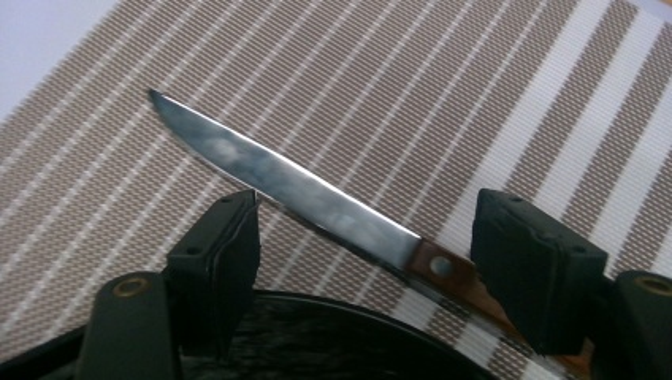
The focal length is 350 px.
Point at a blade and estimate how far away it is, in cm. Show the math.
Location: (241, 157)
Edges: (153, 105), (409, 255)
Size in pixels = √((409 - 153)² + (255 - 105)²) = 297 px
True size ≈ 10.8 cm
Depth = focal length × true size / size in pixels = 350 × 10.8 / 297 = 12.7 cm
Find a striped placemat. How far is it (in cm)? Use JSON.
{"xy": [430, 98], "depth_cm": 13.3}
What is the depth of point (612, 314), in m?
0.060
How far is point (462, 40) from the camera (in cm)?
13.9
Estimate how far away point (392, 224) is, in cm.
12.1
